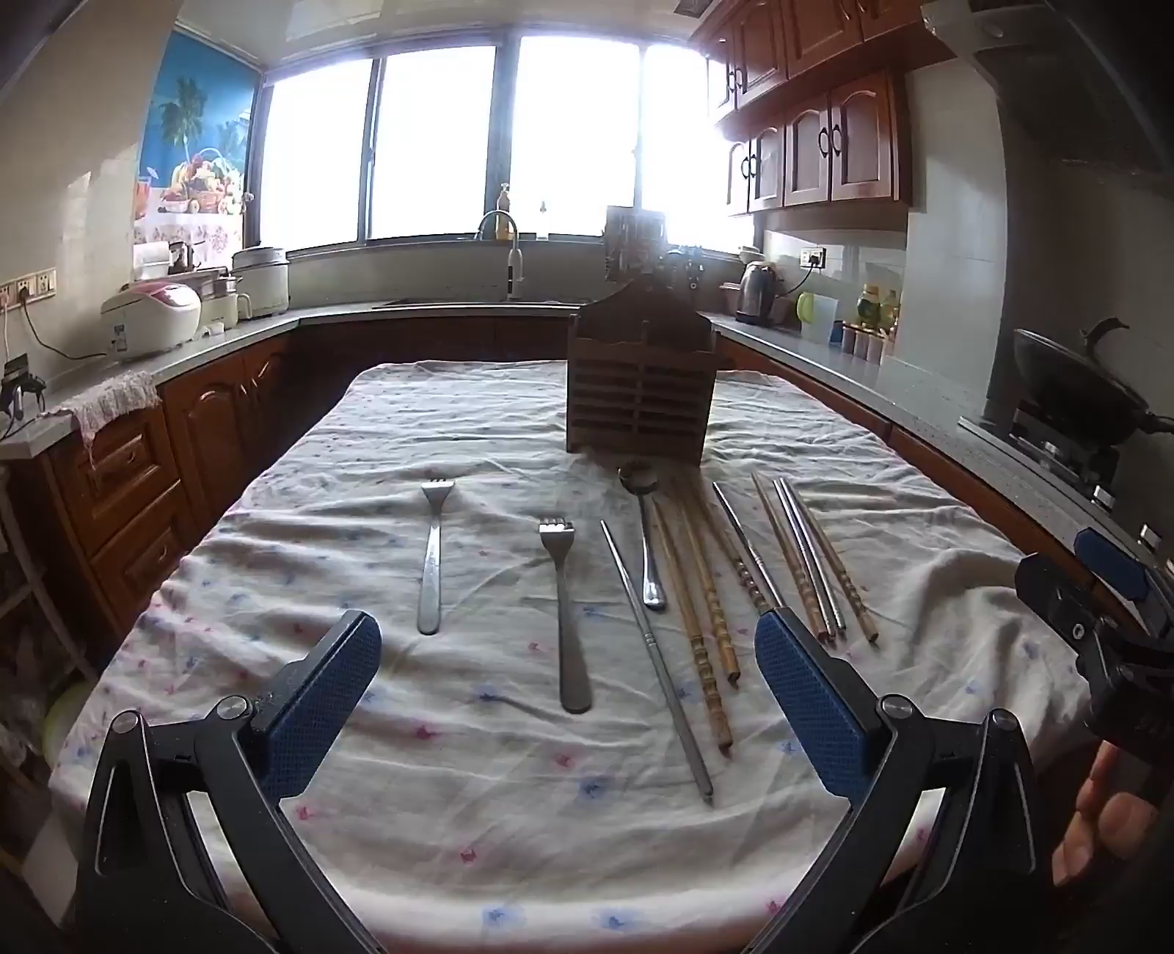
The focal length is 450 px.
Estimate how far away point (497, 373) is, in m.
0.719
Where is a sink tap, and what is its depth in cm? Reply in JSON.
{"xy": [515, 253], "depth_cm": 165.9}
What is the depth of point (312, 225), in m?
1.771
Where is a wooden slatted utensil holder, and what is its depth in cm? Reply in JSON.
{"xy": [642, 356], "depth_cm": 41.4}
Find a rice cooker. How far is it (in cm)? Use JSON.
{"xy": [263, 269], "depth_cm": 137.1}
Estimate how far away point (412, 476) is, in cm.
39.1
